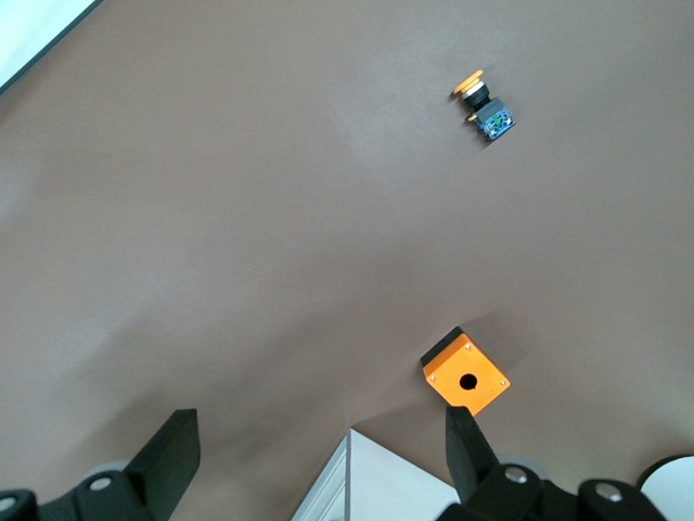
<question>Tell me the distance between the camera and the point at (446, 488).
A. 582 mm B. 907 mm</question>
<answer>A. 582 mm</answer>
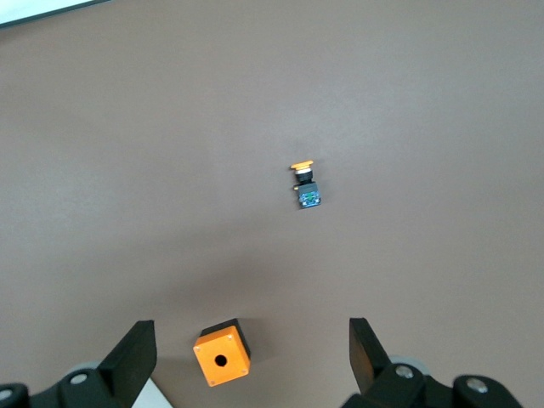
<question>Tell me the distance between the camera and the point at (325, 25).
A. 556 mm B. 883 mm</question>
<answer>A. 556 mm</answer>
